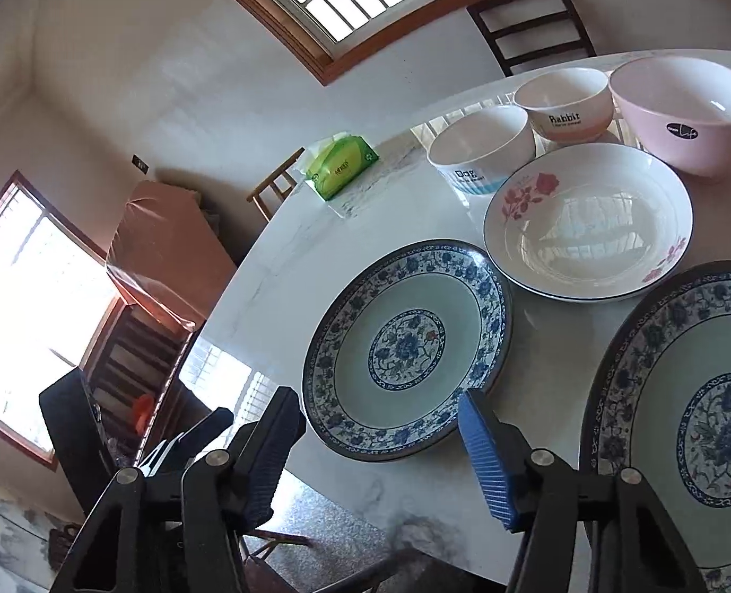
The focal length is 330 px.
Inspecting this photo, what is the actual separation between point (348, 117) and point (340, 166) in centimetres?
93.7

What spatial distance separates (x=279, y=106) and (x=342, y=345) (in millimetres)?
1491

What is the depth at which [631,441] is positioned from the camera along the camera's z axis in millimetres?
113

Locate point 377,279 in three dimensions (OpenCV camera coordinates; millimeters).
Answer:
(12, -17, 323)

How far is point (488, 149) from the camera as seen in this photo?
1.065 ft

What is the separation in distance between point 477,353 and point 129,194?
10.882ft

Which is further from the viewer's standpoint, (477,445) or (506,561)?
(506,561)

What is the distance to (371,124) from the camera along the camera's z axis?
1.305m

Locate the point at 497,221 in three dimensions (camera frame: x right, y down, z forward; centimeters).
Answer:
(10.9, -6.4, 25.2)

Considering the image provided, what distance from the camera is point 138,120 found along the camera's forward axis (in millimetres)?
1661

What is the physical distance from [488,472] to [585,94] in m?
0.399

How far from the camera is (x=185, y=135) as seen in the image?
5.592 ft

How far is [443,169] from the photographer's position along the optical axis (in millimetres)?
288

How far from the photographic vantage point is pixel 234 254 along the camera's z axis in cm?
274.3

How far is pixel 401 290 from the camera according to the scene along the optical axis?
0.993 feet

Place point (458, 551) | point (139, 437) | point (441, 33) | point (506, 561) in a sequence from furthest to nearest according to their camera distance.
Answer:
point (139, 437) → point (441, 33) → point (458, 551) → point (506, 561)

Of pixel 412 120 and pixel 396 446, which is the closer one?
pixel 396 446

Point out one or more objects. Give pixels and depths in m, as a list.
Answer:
- white dish [588, 220]: 0.216 m
- small plate [405, 350]: 0.260 m
